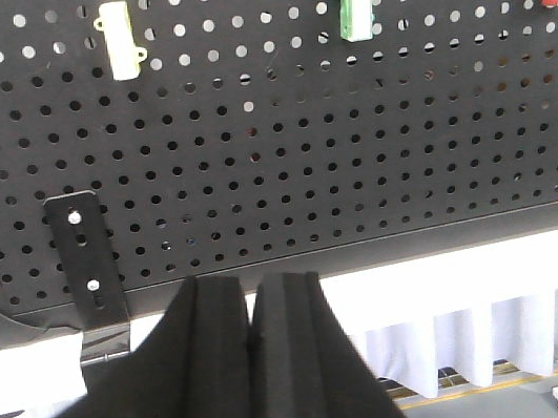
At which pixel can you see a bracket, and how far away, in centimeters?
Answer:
(x=85, y=254), 30.9 cm
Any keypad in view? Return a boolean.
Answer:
false
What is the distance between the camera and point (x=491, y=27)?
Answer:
It's 31.1 cm away.
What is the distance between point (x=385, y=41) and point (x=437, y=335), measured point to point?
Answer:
The distance is about 117.7 cm.
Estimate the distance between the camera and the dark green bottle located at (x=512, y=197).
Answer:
I can't answer that: there isn't a dark green bottle in the photo.
